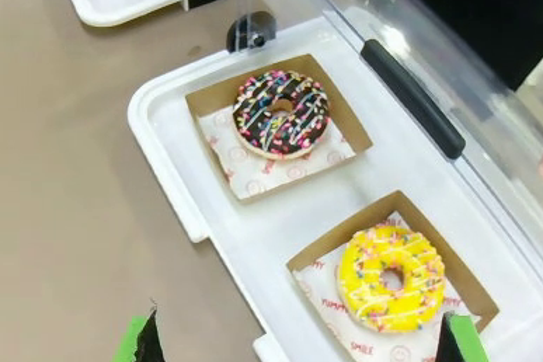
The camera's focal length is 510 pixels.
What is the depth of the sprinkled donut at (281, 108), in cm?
47.8
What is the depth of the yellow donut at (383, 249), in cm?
42.8
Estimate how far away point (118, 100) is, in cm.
51.8
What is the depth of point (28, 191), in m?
0.461
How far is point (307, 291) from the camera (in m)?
0.423
